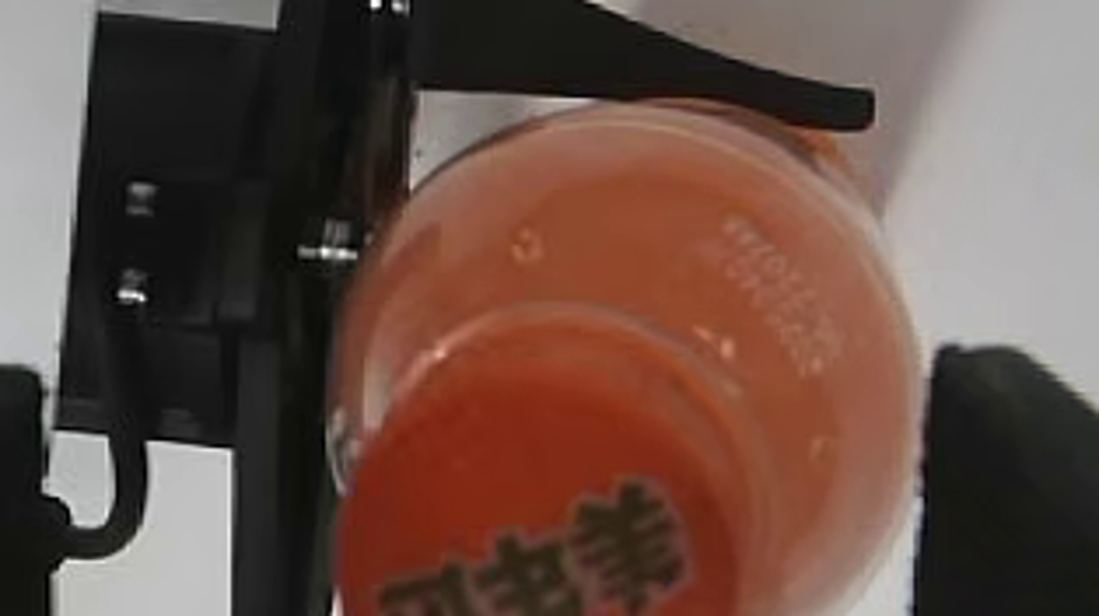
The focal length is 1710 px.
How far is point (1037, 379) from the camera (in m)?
0.11
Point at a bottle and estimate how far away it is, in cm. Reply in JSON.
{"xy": [631, 383], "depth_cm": 12.1}
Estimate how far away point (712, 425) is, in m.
0.12
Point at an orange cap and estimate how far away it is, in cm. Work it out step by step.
Pixel: (540, 540)
Edges: (339, 568), (737, 539)
Span in pixels = sqrt((737 - 339)^2 + (568 - 539)^2) = 399 px
Real span ≈ 2.7 cm
Distance = focal length * real span / span in pixels = 1710 * 2.7 / 399 = 11.6 cm
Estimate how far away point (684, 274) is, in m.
0.15
